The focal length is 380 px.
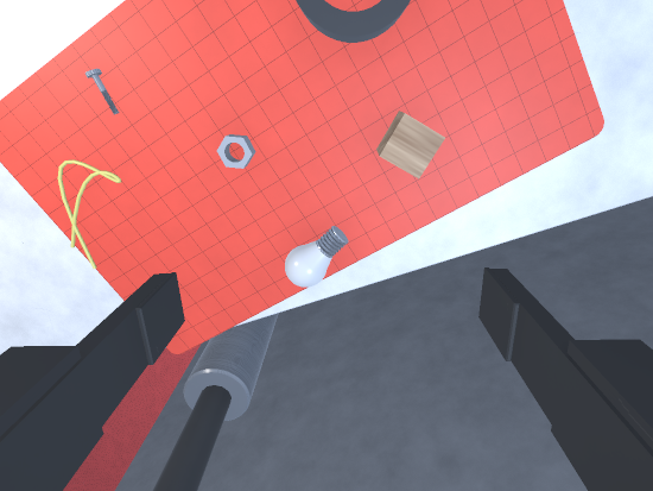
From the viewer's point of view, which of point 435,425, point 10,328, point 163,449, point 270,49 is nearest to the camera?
point 270,49

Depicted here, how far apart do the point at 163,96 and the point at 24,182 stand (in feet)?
0.648

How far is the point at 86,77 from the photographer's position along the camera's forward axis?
0.391m

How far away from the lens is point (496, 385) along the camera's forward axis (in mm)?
637

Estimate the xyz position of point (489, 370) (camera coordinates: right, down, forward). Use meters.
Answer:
(0.292, 0.221, 0.671)

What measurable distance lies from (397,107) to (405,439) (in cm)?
51.2

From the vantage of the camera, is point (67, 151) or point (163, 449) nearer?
point (67, 151)

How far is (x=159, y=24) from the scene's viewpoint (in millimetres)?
367

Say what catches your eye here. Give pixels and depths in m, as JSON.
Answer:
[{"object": "bolt", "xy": [102, 88], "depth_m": 0.385}, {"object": "bulb", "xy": [314, 258], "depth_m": 0.409}, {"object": "nut", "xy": [227, 155], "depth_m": 0.401}, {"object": "cube", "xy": [410, 144], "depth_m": 0.352}]

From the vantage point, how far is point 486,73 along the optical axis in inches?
14.34

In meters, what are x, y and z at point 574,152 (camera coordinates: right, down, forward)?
(0.263, -0.098, 0.388)

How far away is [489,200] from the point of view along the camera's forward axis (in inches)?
16.29

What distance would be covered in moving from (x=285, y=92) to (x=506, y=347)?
1.127ft

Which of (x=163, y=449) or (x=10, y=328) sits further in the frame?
(x=163, y=449)

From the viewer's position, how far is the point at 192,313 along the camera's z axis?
1.621ft

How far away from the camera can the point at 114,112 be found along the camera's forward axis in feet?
1.290

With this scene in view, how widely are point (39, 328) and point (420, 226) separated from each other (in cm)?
51.2

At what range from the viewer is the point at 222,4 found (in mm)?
357
